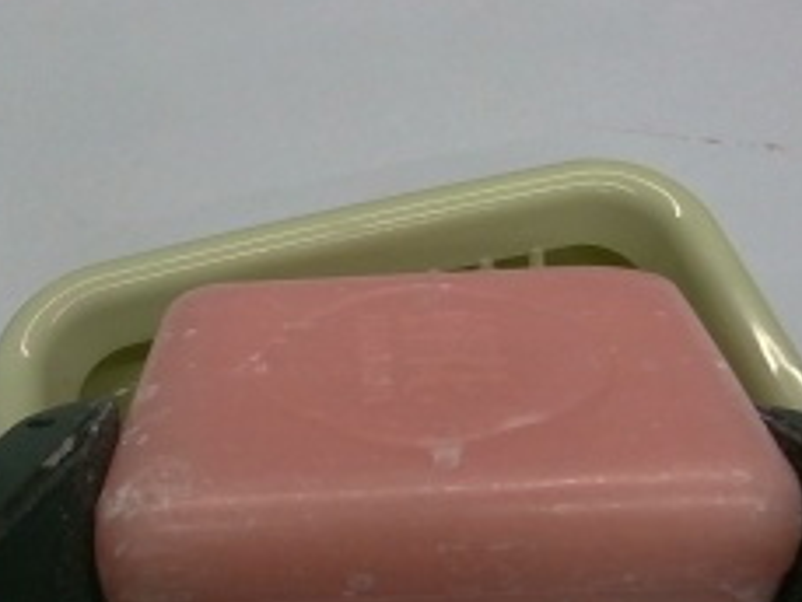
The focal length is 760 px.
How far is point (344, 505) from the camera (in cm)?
7.3
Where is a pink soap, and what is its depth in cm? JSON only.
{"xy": [450, 460], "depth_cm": 7.6}
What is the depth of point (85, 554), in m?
0.079
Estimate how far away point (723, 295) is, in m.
0.121
